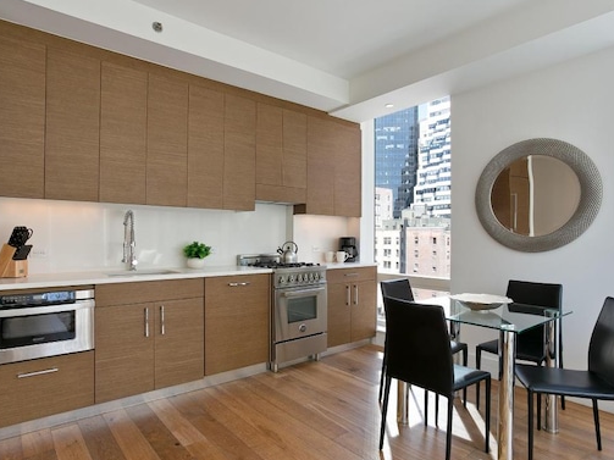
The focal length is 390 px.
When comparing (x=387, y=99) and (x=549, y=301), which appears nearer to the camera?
(x=549, y=301)

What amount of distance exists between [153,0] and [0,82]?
3.86 feet

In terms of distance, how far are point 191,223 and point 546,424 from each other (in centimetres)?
324

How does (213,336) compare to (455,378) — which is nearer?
(455,378)

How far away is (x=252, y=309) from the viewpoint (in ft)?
11.5

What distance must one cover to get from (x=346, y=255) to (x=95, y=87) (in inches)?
123

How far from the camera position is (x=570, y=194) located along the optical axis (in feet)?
10.5

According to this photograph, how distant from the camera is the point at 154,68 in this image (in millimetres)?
3239

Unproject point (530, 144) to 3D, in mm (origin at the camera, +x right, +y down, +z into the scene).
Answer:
(1892, -721, 3404)

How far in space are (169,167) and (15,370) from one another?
5.94 ft

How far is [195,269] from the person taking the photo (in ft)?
11.8

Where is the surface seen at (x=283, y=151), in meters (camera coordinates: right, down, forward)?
(-0.25, -0.81, 4.11)

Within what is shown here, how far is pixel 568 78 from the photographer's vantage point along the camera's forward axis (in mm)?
3235

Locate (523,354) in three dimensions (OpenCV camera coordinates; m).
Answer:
(1.56, 0.90, 2.86)

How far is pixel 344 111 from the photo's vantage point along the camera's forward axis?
445cm

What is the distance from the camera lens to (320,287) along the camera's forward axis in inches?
157

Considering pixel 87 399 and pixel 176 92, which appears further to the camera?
pixel 176 92

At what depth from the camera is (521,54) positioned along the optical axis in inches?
122

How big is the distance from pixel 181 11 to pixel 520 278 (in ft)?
11.6

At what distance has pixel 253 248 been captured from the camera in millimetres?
4234

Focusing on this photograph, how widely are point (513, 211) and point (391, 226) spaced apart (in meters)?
1.59

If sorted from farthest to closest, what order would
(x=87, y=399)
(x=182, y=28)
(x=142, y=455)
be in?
(x=182, y=28)
(x=87, y=399)
(x=142, y=455)

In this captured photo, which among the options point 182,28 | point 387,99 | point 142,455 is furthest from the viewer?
point 387,99
